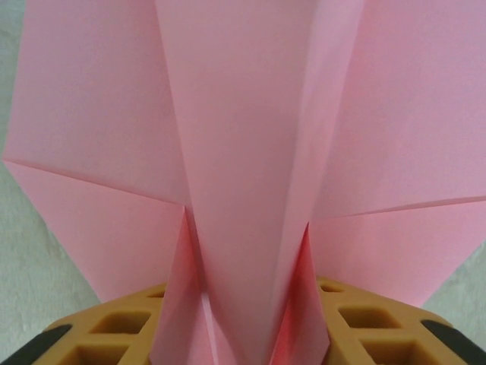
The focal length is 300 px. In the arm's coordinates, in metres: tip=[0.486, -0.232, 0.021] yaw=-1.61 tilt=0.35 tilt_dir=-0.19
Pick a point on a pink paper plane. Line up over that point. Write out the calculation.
Pink paper plane: at (243, 152)
Where the gripper would land: (242, 288)
Error right in the picture ~ -0.002 m
Error up in the picture ~ 0.043 m
Picture right, in the arm's axes = (cos(yaw), sin(yaw)) = (cos(-1.61), sin(-1.61)) = (-0.039, -0.999)
Picture up, in the arm's axes = (-sin(yaw), cos(yaw)) = (0.999, -0.039)
Move = error right * picture right + error up * picture up = -0.002 * (-0.039, -0.999) + 0.043 * (0.999, -0.039) = (0.043, 0.000) m
Goal = tip + move = (0.486, -0.232) + (0.043, 0.000) = (0.529, -0.232) m
Length of the move = sqrt(0.043**2 + 0.000**2) = 0.043 m
Lined up before moving (within 0.02 m)? 0.043 >= 0.02, so no
